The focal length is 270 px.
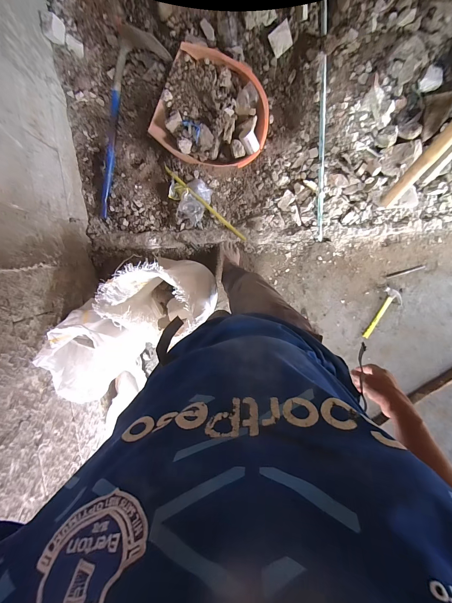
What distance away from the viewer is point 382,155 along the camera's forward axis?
112.8 cm

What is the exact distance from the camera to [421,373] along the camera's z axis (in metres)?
1.287

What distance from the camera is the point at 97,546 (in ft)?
0.523

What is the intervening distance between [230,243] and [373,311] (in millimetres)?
751

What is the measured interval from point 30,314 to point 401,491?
972mm

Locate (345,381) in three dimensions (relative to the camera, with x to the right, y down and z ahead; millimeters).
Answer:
(177, 120, 397)

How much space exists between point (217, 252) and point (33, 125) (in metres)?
0.778

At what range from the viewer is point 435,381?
1.289m

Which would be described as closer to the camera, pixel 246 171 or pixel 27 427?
pixel 27 427

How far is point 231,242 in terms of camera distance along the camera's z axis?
122.4 cm

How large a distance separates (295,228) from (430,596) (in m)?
1.222

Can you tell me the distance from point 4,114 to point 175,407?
3.251 ft

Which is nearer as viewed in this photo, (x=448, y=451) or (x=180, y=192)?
(x=180, y=192)

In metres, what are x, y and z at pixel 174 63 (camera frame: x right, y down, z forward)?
(-0.185, -0.856, 0.959)

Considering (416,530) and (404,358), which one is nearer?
(416,530)

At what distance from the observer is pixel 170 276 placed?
80.1 centimetres

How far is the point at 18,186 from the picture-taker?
80.1cm

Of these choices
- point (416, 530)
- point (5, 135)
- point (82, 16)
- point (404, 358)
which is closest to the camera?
point (416, 530)

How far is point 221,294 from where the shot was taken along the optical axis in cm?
126.3

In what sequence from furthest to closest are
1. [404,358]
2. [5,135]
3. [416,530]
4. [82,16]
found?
[404,358]
[82,16]
[5,135]
[416,530]

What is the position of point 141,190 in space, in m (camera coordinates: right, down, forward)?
(-0.377, -0.497, 1.194)

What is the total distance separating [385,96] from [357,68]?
0.513 feet

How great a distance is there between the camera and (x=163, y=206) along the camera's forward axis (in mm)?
1221
